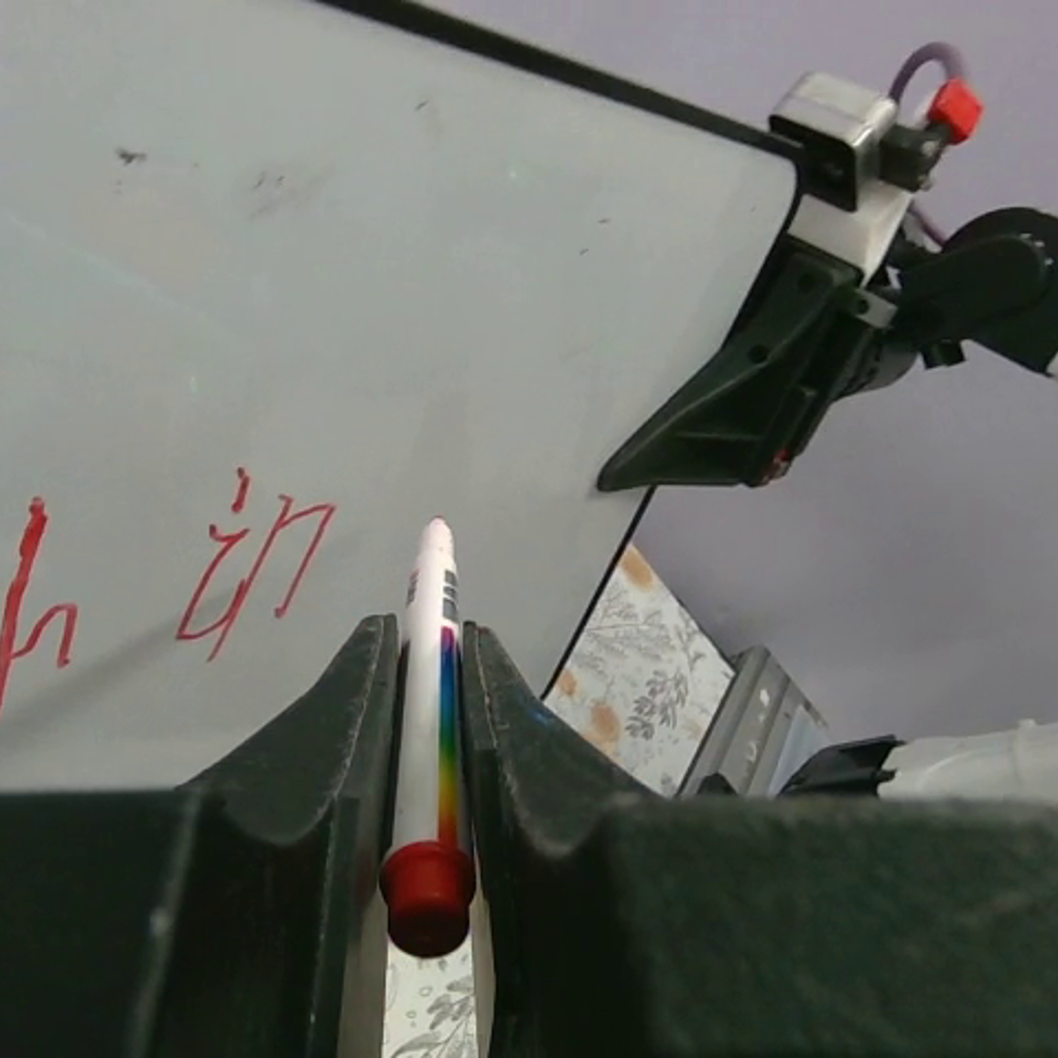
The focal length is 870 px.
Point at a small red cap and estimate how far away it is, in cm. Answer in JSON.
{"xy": [428, 876], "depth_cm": 8.9}
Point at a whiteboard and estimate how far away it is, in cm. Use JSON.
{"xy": [155, 303], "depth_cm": 18.1}
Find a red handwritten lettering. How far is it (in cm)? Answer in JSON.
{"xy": [31, 538], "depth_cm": 19.3}
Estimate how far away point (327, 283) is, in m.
0.207
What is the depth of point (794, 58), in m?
0.610
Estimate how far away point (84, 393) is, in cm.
18.1
